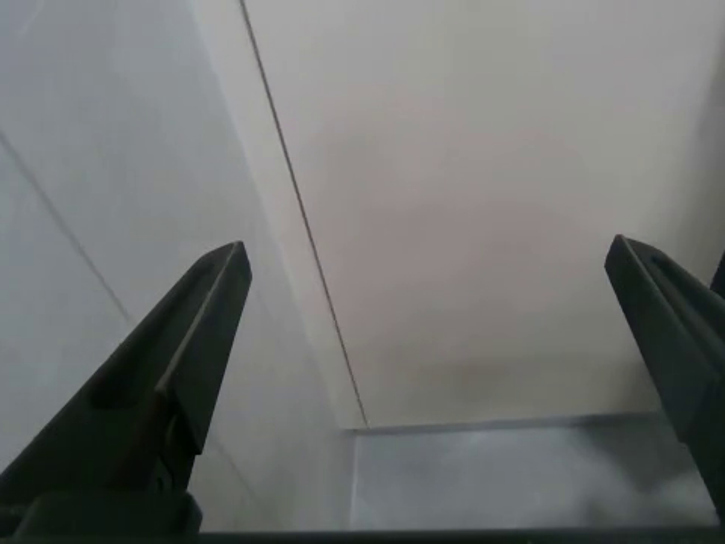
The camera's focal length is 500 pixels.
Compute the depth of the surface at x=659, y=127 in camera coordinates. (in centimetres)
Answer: 50.8cm
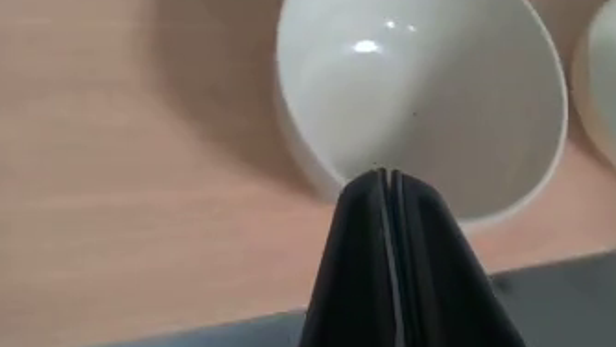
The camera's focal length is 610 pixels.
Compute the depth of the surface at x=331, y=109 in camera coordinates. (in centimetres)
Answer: 31.0cm
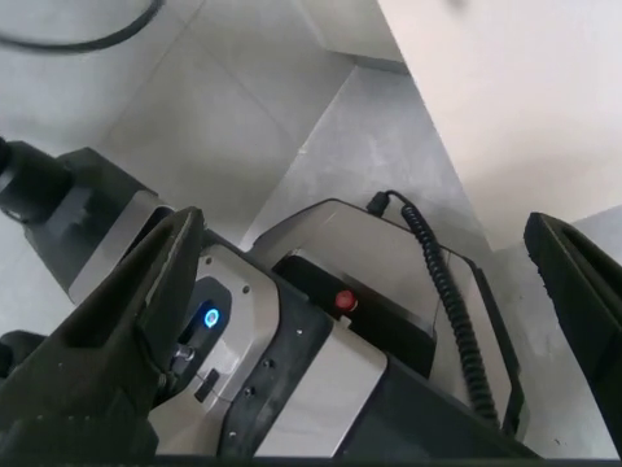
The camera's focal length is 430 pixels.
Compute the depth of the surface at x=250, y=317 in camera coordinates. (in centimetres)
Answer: 37.4cm
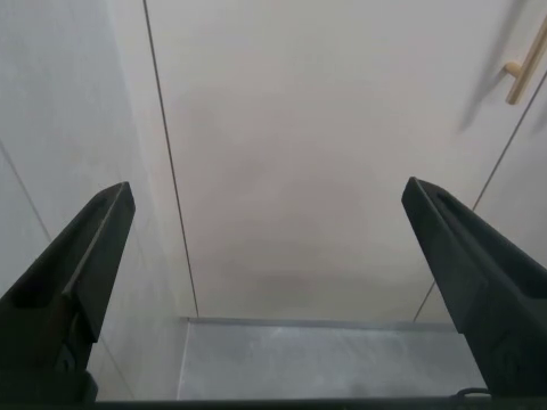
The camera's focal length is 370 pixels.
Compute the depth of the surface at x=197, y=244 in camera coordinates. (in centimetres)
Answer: 71.2cm
